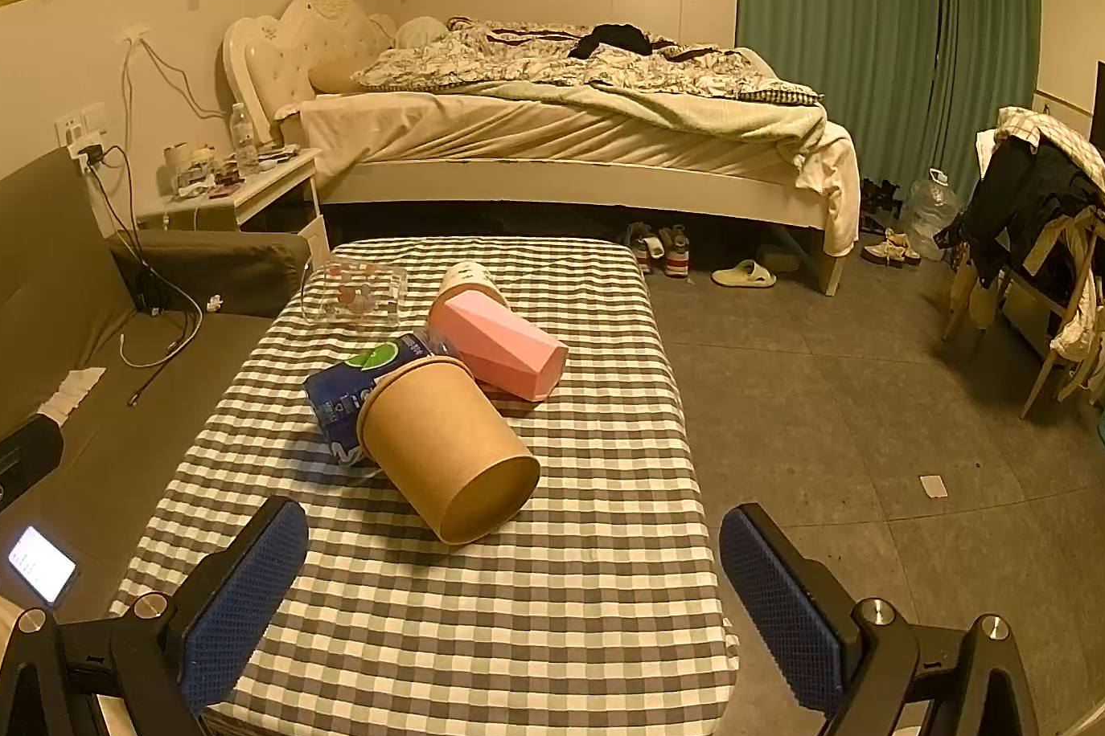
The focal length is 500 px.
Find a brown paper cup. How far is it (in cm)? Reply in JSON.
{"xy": [429, 427], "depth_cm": 27.3}
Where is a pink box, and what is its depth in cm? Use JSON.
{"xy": [505, 351], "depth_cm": 36.7}
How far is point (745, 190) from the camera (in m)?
1.377
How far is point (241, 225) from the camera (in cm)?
108.9
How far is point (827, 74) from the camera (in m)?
2.280
